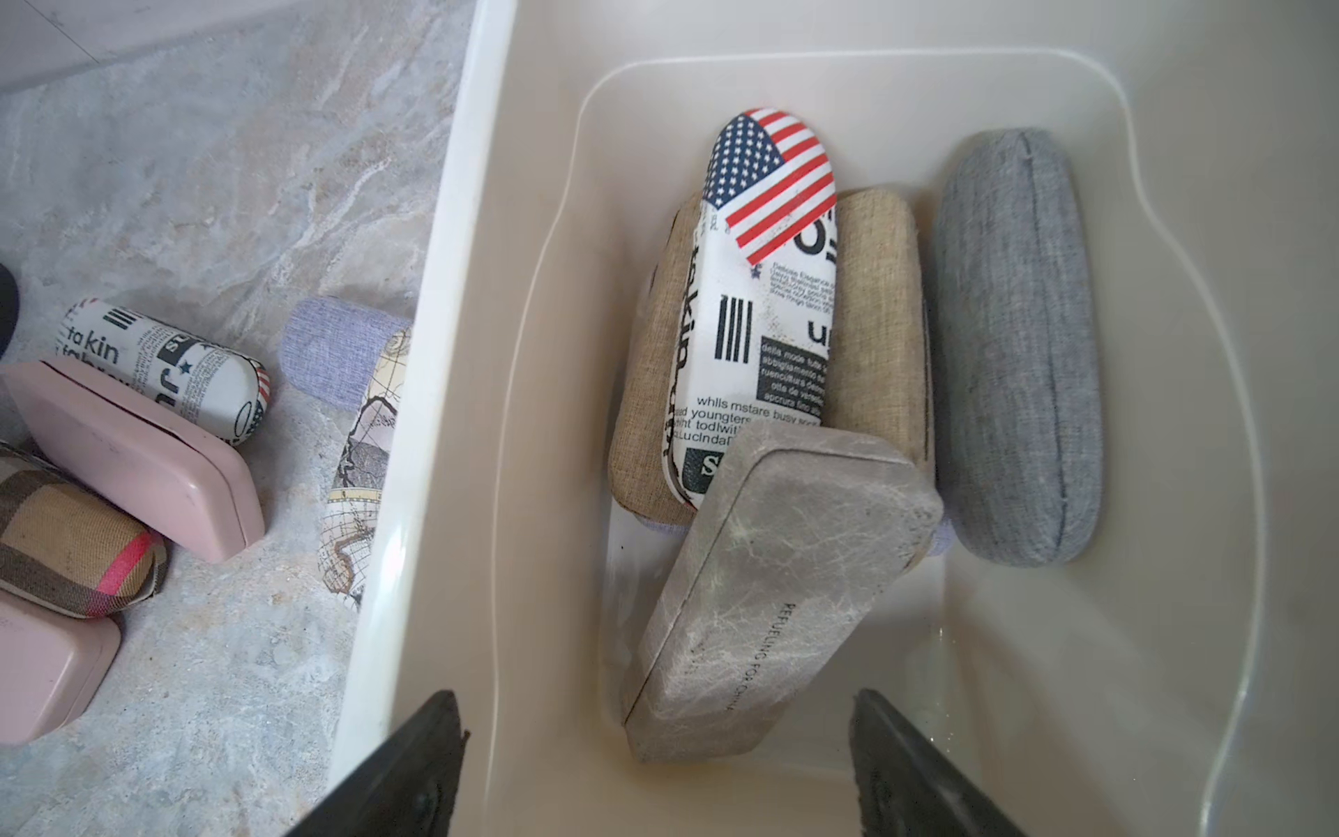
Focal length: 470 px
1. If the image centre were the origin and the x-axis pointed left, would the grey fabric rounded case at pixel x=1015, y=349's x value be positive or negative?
Negative.
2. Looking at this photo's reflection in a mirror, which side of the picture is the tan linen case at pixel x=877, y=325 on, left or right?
Left.
